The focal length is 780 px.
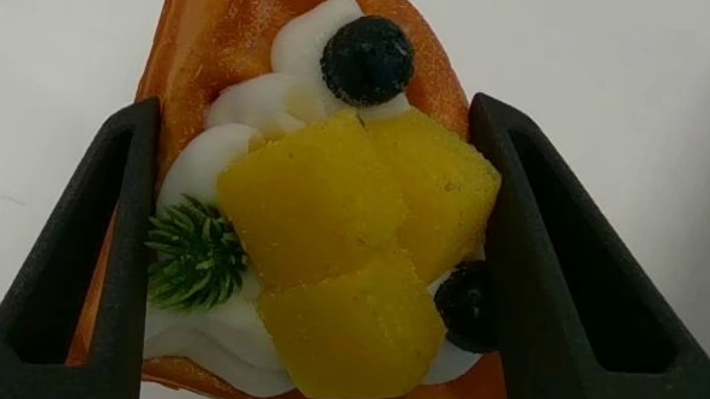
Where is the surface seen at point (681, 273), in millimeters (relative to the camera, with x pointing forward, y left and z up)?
(268, -103, -23)

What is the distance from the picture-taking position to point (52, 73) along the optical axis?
0.993 ft

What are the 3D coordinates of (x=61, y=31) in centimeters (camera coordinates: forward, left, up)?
(31.3, 12.5, 7.2)

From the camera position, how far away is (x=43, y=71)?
303 millimetres

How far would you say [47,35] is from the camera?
31.2 cm

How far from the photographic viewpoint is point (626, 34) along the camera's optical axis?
0.32 m

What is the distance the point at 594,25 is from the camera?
12.55 inches

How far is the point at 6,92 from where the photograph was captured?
29.8 centimetres

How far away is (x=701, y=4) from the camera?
322 millimetres

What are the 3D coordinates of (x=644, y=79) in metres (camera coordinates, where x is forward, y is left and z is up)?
(0.306, -0.106, 0.045)

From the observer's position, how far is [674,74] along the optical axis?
0.31m

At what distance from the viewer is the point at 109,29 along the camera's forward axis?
314 millimetres
